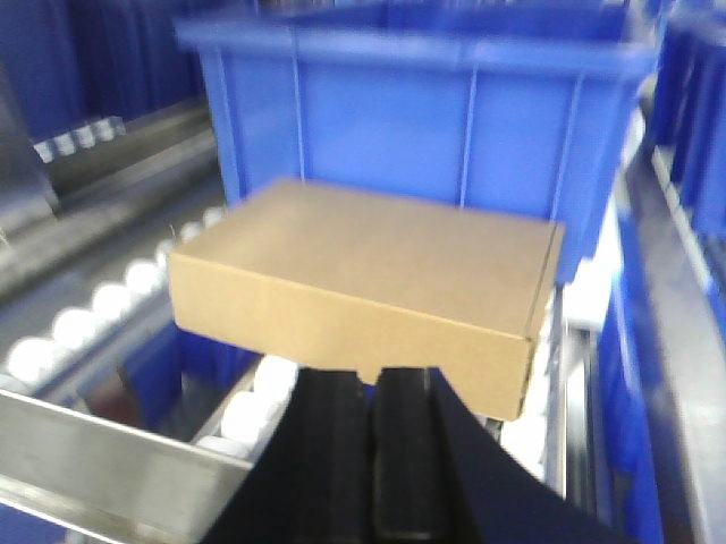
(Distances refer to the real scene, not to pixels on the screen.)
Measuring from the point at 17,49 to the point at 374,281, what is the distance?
0.555m

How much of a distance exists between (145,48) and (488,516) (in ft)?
2.536

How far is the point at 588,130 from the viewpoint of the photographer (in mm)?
371

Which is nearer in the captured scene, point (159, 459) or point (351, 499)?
point (351, 499)

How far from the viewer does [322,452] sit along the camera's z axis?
0.086 metres

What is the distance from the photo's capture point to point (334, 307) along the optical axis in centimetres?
31.3

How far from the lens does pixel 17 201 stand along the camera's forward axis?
440 millimetres

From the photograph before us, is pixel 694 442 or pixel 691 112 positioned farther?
pixel 691 112

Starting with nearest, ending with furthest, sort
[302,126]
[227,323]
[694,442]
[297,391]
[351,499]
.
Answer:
[351,499]
[297,391]
[694,442]
[227,323]
[302,126]

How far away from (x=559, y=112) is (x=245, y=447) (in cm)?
28.2

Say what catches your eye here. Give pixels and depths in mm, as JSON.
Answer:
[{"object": "cardboard box", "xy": [363, 278], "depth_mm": 325}, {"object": "big blue bin", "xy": [431, 102], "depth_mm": 398}]

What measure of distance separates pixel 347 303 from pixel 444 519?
0.232m

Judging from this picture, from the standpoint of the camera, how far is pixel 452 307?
0.298m

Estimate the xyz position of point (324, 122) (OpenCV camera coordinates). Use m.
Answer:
(-0.029, -0.101, 0.438)

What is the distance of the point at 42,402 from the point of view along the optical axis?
0.932ft

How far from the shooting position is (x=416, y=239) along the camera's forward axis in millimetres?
371

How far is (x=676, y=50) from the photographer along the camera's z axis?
0.624 meters

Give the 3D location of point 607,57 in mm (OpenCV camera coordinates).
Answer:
(145, -116, 336)
